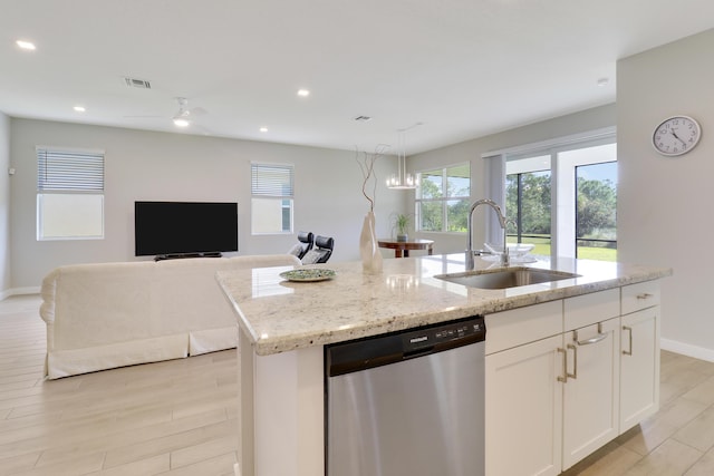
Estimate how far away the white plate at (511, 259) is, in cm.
210.2
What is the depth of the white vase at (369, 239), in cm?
174.7
